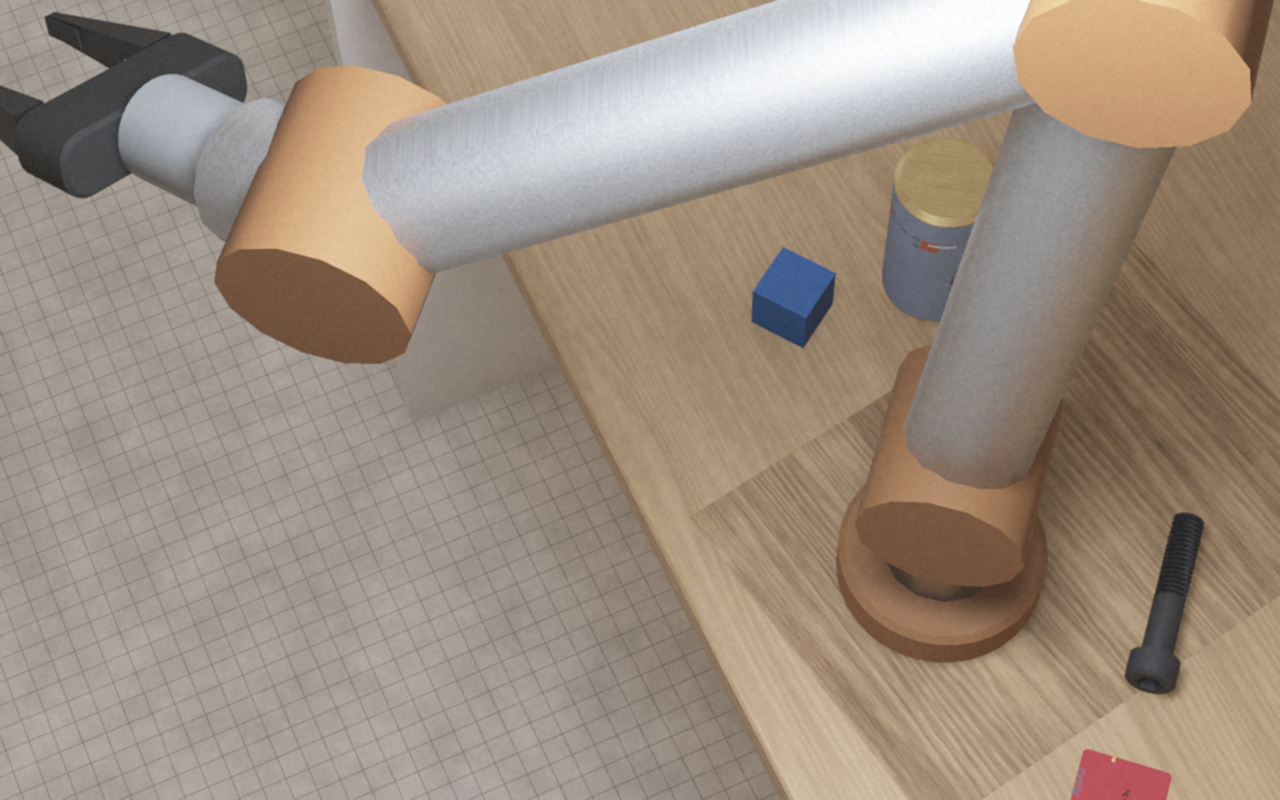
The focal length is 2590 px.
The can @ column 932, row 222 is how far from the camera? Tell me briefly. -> I'd say 158 centimetres.
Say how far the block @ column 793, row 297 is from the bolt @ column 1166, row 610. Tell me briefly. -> Estimated: 31 centimetres.
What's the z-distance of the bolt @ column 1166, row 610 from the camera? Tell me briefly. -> 156 centimetres, roughly.
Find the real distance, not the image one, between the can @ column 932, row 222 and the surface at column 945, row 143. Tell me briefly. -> I'd say 6 centimetres.
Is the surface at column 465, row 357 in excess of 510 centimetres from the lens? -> No
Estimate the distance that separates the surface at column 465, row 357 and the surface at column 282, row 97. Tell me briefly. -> It comes to 44 centimetres.
